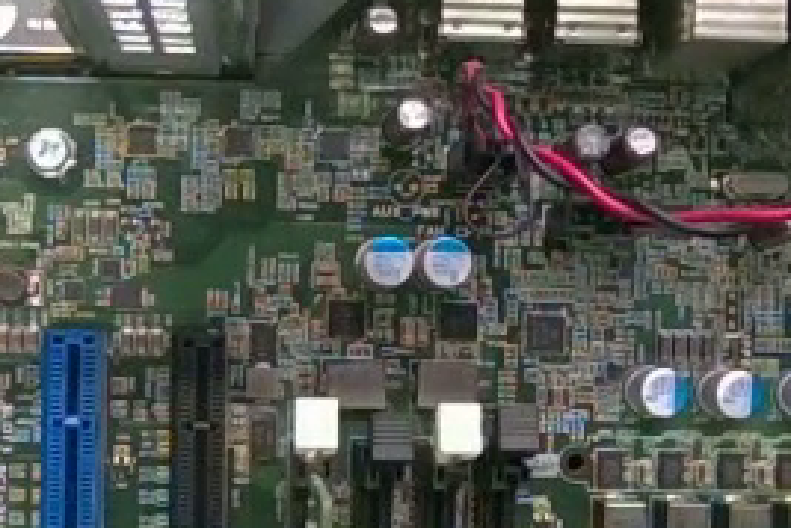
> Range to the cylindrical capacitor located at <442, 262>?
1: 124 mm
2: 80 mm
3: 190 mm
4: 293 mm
3
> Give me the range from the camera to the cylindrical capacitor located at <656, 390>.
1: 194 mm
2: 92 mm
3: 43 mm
1
